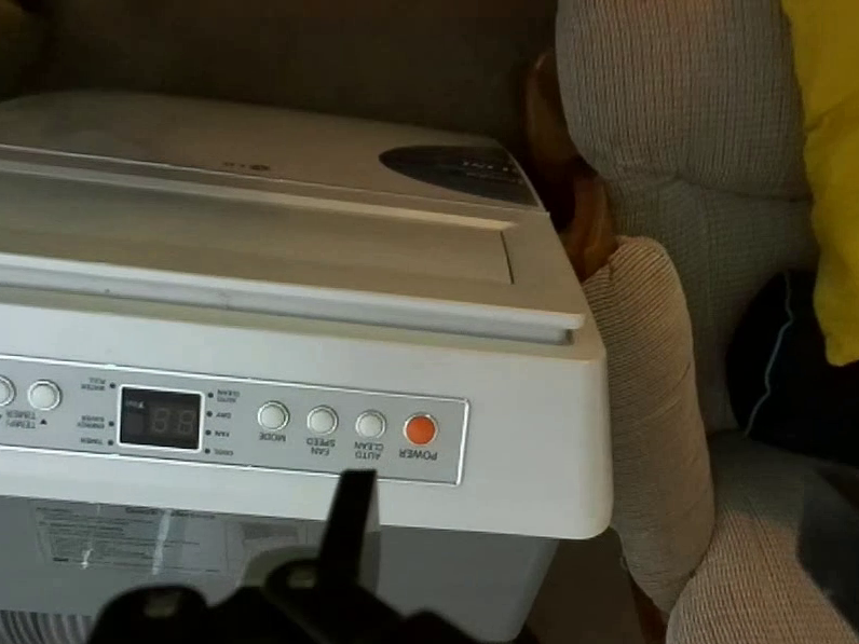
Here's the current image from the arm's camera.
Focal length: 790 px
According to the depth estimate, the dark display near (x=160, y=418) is 41.0 centimetres from the camera.
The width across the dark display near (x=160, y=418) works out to 4.0 centimetres.
